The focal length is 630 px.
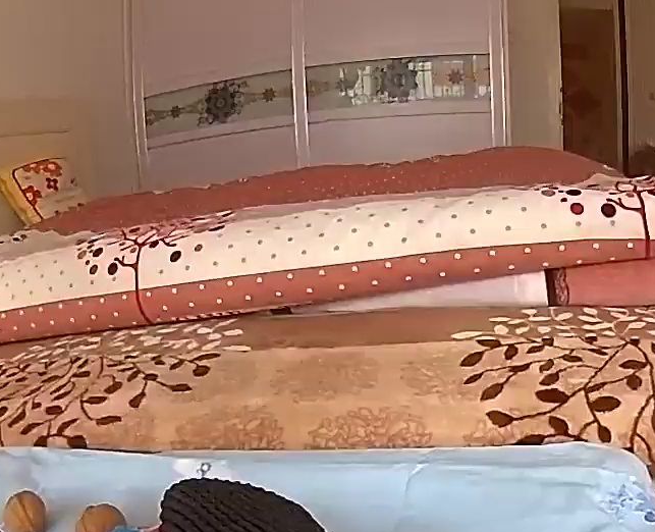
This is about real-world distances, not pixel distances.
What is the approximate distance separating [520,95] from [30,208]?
216.7 cm

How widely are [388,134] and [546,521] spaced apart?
249.0cm

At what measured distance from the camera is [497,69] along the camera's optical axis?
2.526 metres

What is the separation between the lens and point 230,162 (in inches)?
114.79

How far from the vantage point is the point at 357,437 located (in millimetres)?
484

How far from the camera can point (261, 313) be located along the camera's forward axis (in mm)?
786

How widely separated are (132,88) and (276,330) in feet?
8.590

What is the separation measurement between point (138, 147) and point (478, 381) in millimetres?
2800

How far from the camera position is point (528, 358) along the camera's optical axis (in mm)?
542

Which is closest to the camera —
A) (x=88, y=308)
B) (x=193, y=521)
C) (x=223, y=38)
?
(x=193, y=521)

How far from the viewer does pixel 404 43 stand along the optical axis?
102.74 inches

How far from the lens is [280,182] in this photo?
69.81 inches

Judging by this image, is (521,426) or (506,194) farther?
(506,194)

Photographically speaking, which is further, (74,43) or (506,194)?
(74,43)

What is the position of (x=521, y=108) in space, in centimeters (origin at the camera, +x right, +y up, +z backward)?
(88.4, 79.1, -287.4)

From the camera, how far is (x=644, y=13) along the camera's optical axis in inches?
122.90

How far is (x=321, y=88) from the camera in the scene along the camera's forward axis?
273.8cm

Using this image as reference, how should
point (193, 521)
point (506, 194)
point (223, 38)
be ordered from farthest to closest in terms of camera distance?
1. point (223, 38)
2. point (506, 194)
3. point (193, 521)

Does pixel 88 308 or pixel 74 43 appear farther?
pixel 74 43

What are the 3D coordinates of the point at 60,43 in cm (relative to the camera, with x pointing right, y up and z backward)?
(-113.4, 98.9, -237.7)

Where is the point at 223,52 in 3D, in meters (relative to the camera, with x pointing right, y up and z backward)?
(-0.510, 1.020, -2.830)

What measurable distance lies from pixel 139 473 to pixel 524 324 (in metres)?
0.405

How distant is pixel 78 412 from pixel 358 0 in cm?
246.2
